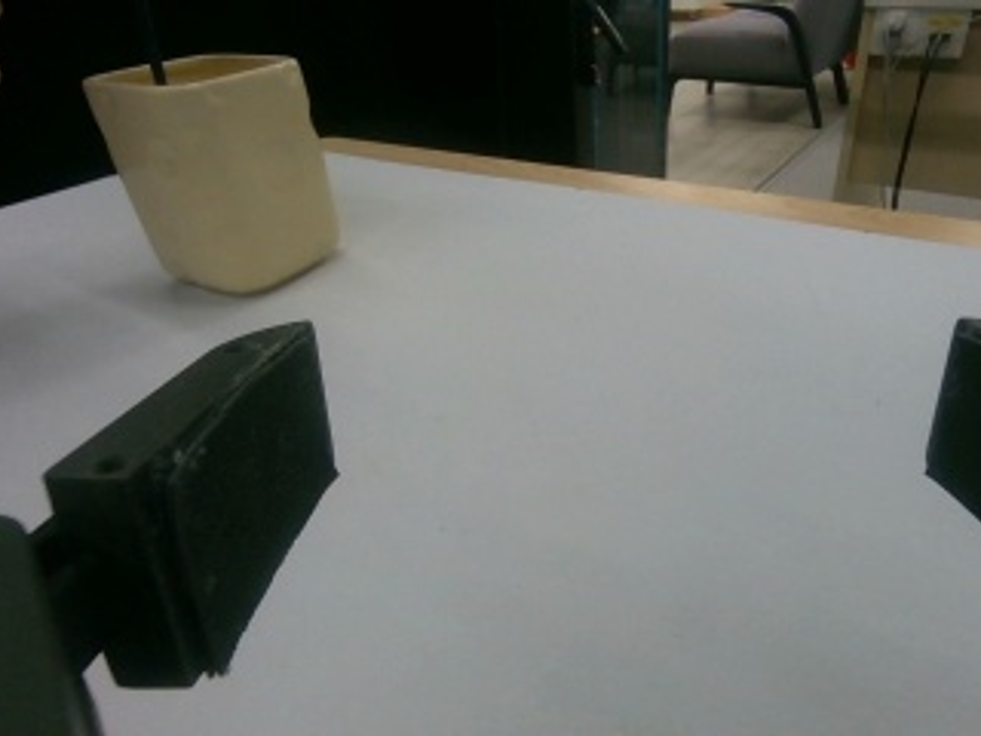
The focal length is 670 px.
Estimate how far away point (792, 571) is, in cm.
19.6
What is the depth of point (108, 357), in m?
0.32
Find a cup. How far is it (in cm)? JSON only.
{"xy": [216, 167], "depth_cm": 32.6}
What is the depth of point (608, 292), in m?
0.35
